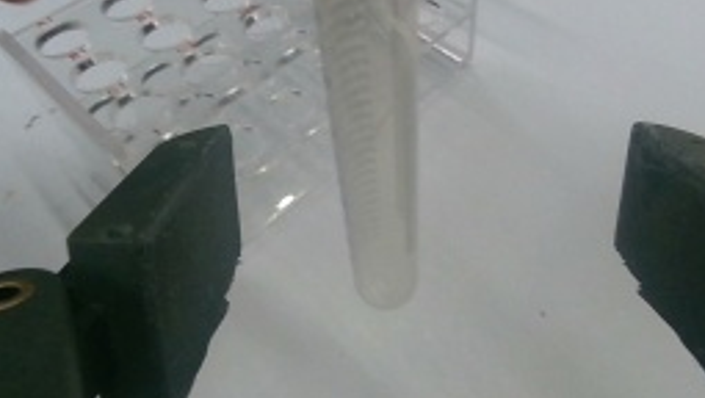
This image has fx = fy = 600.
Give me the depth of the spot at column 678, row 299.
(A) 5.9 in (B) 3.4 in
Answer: (B) 3.4 in
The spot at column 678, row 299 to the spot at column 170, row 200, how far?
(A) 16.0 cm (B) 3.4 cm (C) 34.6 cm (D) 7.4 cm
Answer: (D) 7.4 cm
